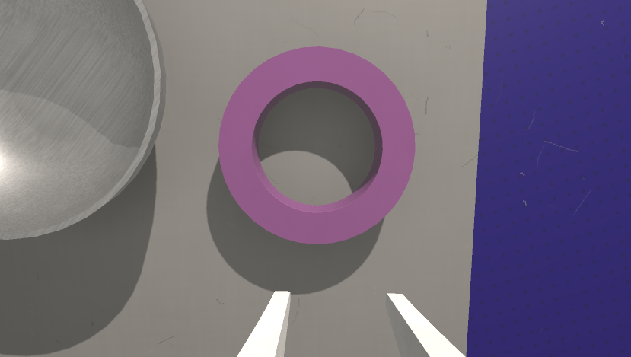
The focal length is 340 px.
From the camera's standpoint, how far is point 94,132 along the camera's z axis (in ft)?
0.698

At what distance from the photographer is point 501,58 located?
0.702 ft

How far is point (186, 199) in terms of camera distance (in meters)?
0.222

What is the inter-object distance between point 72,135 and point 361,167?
0.604ft

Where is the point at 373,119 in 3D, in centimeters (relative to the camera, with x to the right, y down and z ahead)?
(3.5, -3.6, 20.2)

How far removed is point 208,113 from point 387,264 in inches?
6.07

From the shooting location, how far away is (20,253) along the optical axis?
0.225 meters

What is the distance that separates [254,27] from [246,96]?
0.168ft

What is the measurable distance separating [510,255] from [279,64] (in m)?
0.196

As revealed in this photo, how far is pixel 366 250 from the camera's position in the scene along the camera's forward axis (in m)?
0.227

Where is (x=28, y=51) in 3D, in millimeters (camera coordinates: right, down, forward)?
(-175, -78, 207)

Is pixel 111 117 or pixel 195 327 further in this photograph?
pixel 195 327

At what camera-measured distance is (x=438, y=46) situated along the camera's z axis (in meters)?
0.212

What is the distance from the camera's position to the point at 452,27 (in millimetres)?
211

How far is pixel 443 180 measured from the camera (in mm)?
222

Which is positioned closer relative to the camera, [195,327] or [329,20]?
[329,20]
